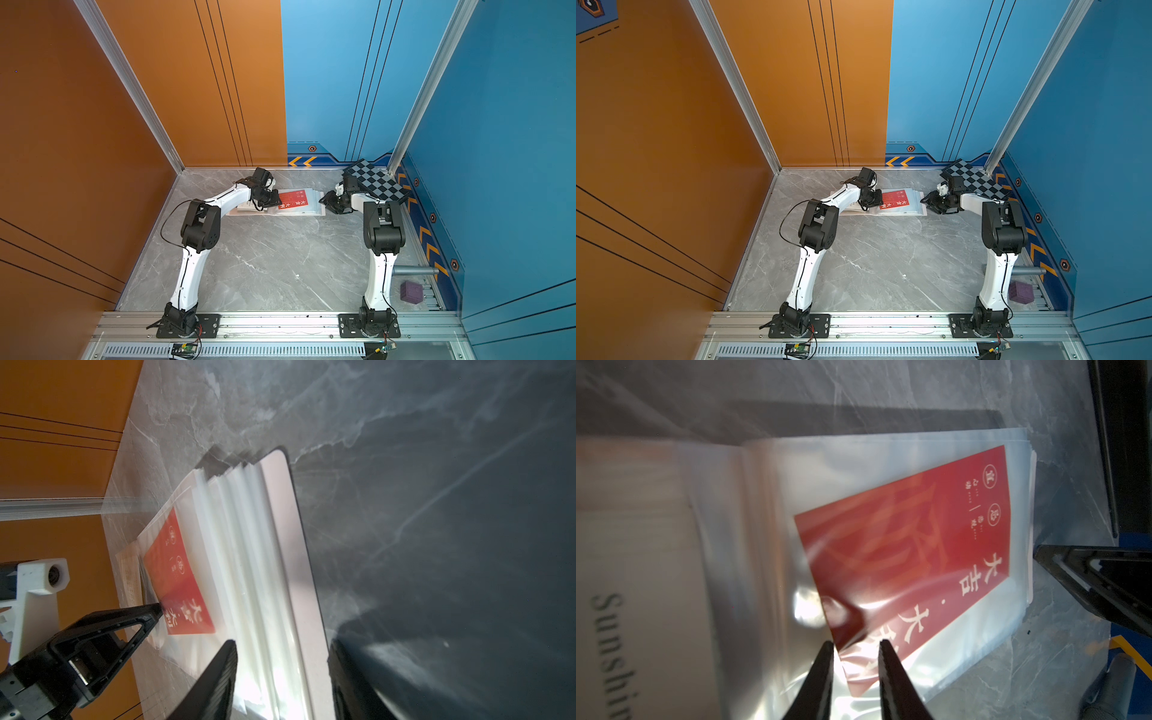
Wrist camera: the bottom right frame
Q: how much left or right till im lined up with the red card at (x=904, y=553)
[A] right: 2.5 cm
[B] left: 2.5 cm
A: [A] right: 2.5 cm
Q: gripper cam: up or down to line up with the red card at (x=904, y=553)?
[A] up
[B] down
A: [A] up
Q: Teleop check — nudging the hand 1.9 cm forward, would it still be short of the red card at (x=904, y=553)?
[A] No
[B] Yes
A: [B] Yes
